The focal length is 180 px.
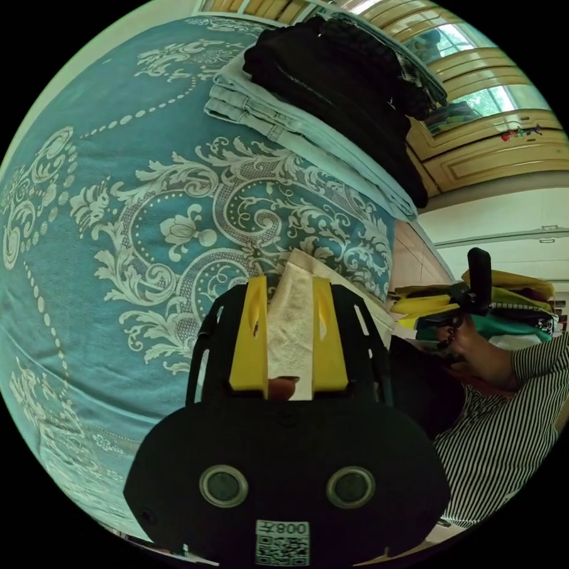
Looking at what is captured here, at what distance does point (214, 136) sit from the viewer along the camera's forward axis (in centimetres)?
28.8

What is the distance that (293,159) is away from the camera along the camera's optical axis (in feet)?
1.194

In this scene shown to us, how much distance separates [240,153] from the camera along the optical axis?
31.3 centimetres

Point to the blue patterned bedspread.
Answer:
(109, 229)

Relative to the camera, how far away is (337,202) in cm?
41.6

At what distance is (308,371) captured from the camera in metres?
0.356

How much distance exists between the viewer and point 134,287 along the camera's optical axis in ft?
0.798

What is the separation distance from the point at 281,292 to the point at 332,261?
0.155 meters

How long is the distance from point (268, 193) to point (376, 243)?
1.113ft

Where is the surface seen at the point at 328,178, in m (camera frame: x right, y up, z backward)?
(0.115, 0.282, -0.407)

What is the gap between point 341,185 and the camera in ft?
1.394

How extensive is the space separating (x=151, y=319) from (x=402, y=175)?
2.319 ft

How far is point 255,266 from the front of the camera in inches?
13.11

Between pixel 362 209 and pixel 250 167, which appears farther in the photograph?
pixel 362 209

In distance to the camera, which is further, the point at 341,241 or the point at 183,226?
the point at 341,241

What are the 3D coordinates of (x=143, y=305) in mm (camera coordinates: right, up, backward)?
(-250, -36, -251)

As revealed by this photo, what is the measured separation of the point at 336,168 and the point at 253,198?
25.0 centimetres

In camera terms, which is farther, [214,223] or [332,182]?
[332,182]
